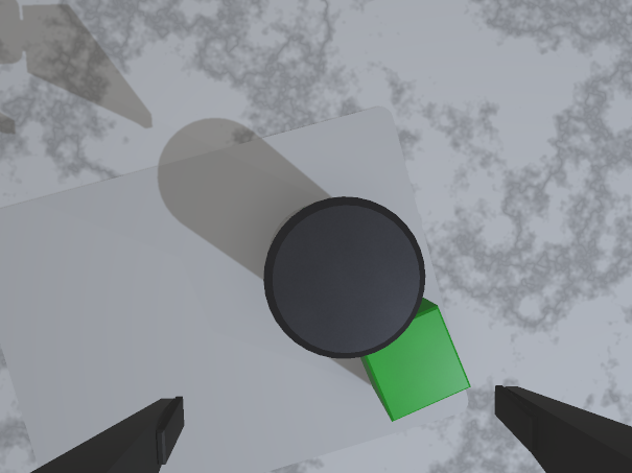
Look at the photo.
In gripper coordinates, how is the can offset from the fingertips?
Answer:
From the current fingertip position, the can is reached by moving 0.5 in right, 0.6 in up and 3.4 in forward.
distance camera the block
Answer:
The z-distance from the camera to the block is 9.7 in.
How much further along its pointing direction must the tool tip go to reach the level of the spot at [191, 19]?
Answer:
The remaining forward travel before the fingers are even with the spot at [191, 19] is 7.9 in.
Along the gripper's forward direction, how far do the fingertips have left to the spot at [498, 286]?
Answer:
Along where the gripper points, the separation between its tips and the spot at [498, 286] is 7.9 in.
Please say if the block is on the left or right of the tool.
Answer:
To grasp the block, the jaws have to slide right.
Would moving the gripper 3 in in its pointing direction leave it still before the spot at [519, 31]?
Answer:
yep
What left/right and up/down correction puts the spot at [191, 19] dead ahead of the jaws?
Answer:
The sideways and vertical offset from the gripper's axis to the spot at [191, 19] is 3.2 in left and 6.8 in up.
